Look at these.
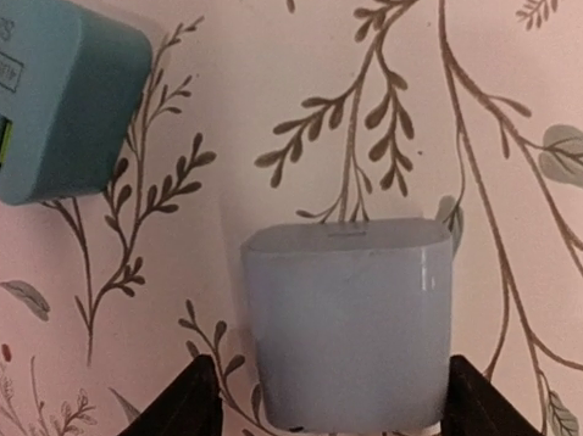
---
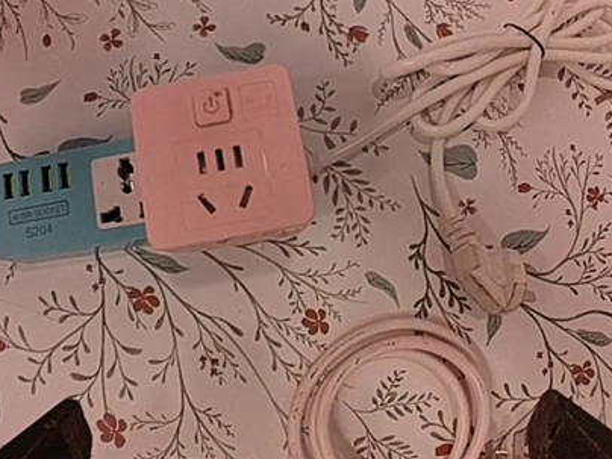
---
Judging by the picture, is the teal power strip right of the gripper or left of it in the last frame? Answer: Left
